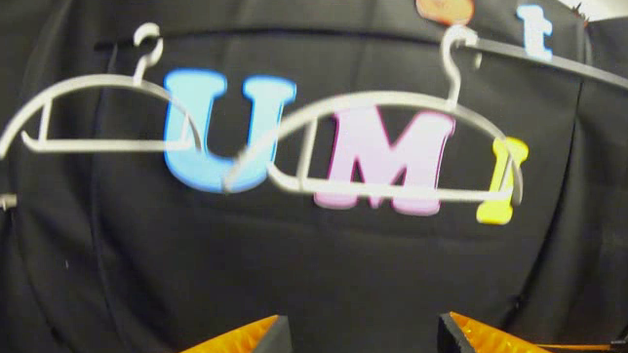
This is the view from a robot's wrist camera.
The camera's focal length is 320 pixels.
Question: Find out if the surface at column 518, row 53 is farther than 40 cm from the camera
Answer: Yep.

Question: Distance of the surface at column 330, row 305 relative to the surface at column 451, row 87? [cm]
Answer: roughly 77.9 cm

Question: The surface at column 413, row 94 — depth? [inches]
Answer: I'd say 30.1 in.

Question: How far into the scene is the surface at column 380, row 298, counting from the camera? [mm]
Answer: Looks like 821 mm.

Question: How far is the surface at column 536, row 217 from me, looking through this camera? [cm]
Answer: Maybe 79.9 cm.

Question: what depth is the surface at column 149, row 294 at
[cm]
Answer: The surface at column 149, row 294 sits about 77.9 cm away.

